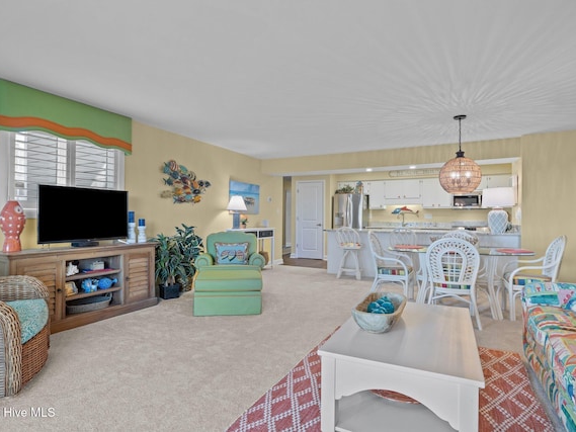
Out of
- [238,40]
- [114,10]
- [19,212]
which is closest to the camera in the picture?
[114,10]

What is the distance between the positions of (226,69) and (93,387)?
258cm

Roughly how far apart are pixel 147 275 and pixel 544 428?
3835 millimetres

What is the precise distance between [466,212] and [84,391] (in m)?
7.39

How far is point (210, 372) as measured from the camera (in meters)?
2.32

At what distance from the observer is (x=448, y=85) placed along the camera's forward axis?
125 inches

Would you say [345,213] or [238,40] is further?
[345,213]

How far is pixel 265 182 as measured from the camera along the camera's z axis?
745cm

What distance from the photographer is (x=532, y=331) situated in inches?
87.9

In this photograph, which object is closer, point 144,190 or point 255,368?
point 255,368

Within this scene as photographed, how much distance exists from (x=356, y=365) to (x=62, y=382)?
1.94 m

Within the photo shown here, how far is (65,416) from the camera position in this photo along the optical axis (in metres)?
1.82

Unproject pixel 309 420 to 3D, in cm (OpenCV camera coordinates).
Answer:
(11, 109, 177)

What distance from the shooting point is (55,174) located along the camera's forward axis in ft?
11.7

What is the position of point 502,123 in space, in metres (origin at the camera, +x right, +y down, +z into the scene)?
(2.84, -1.22, 4.40)

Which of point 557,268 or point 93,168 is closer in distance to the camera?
point 557,268

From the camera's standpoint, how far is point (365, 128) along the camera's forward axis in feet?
15.5

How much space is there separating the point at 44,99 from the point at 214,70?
189 cm

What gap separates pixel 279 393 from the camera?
6.74 feet

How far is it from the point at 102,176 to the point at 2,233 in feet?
3.91

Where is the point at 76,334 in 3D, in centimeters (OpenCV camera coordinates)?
(-195, 109, 305)

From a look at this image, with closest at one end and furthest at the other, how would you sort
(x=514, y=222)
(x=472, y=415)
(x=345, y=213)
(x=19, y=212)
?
(x=472, y=415) → (x=19, y=212) → (x=514, y=222) → (x=345, y=213)

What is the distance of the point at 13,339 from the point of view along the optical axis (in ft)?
6.55
